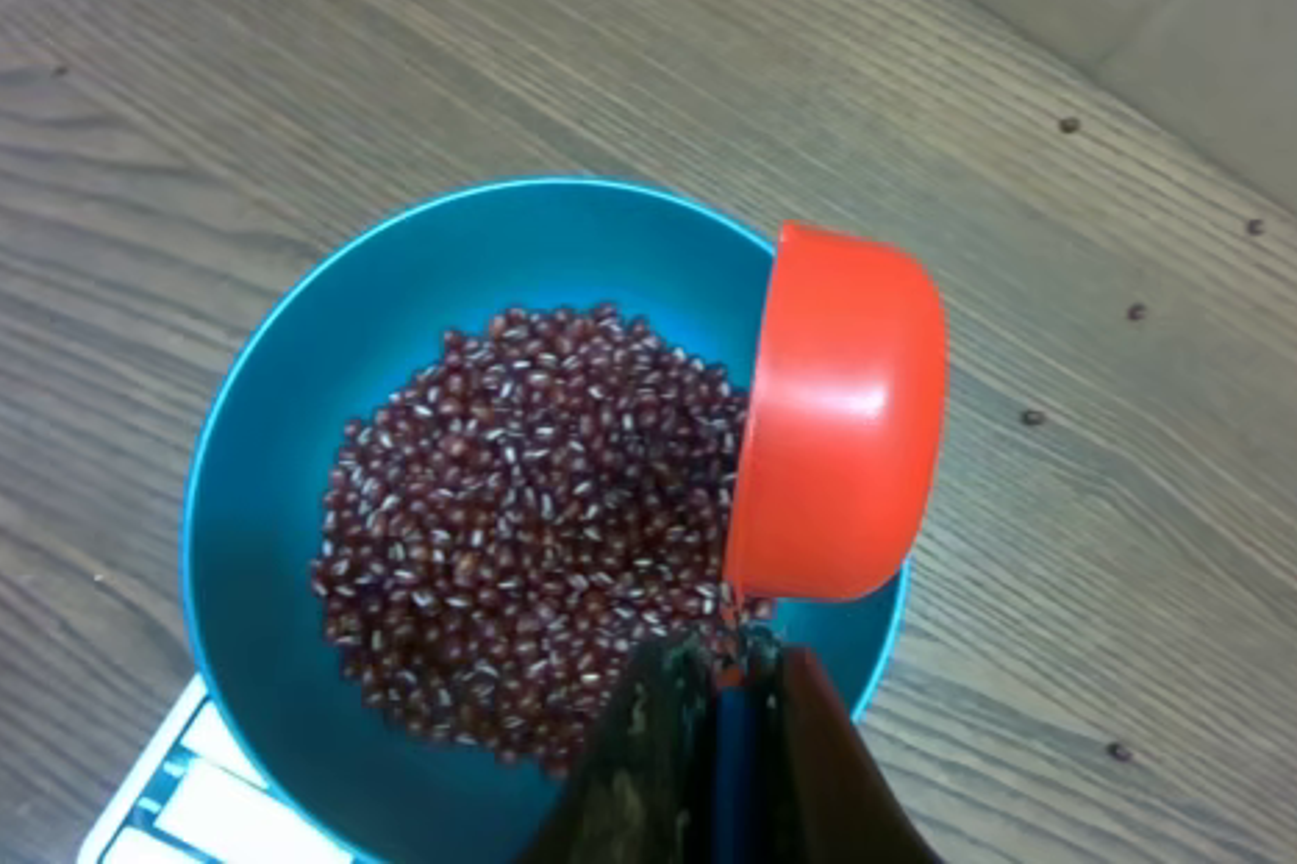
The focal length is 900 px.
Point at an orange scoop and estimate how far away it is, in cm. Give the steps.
Pixel: (851, 359)
Edges: (815, 599), (873, 243)
Size in pixels = sqrt((873 - 815)**2 + (599 - 243)**2) = 361 px
Real size ~ 5.5 cm
Depth = focal length * real size / size in pixels = 900 * 5.5 / 361 = 13.7 cm
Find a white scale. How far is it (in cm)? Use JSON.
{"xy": [195, 812], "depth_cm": 25.0}
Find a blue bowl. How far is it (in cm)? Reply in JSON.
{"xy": [548, 243], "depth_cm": 25.2}
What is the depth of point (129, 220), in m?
0.303
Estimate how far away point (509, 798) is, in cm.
23.1
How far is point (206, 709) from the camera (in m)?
0.253
